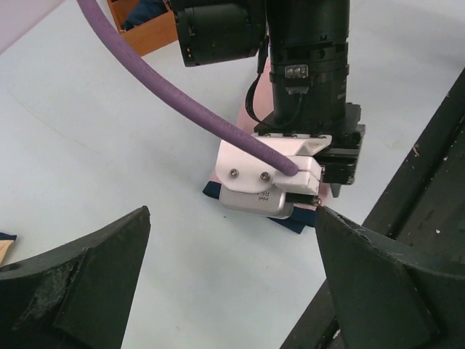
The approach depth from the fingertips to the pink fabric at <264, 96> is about 26.8 centimeters.
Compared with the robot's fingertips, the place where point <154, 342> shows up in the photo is lower.
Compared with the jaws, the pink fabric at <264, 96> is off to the right.
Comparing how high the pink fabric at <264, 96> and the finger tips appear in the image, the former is higher.
